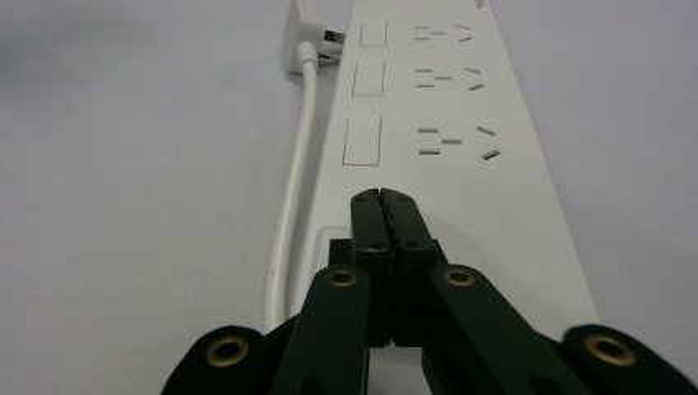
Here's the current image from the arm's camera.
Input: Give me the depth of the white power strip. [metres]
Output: 0.156
